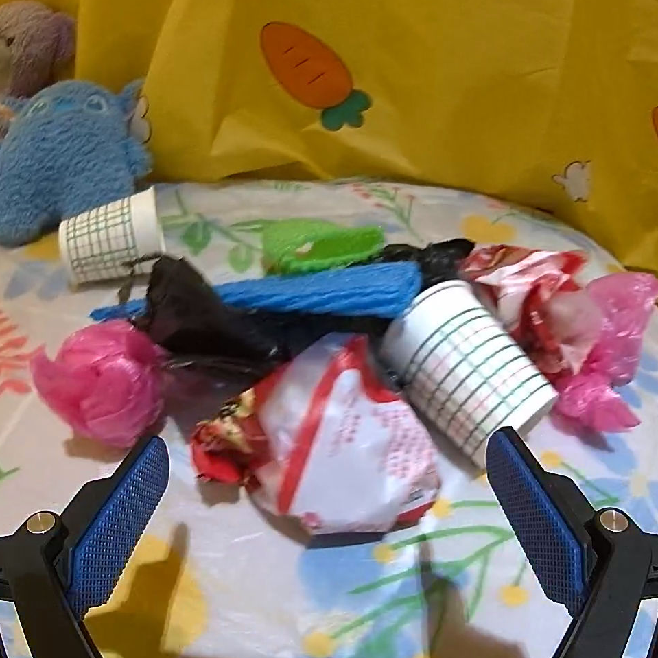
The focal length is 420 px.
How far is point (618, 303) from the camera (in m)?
0.21
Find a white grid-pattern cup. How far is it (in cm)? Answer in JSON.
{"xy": [106, 239], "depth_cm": 25.8}
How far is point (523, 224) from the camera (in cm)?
43.5
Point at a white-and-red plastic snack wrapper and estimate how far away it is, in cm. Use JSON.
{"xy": [323, 443], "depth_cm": 14.2}
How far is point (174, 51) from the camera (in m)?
0.33
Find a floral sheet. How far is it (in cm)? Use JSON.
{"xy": [265, 654], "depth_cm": 11.0}
